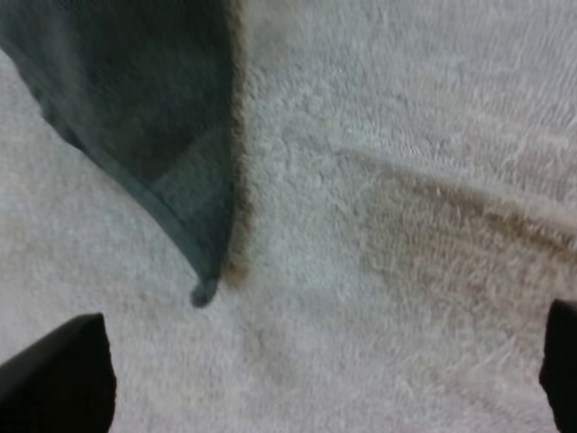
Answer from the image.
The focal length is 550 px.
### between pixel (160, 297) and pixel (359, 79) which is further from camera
pixel (160, 297)

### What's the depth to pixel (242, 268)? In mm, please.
269 mm

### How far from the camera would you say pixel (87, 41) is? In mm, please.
258 mm

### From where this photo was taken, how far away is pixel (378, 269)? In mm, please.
240 mm

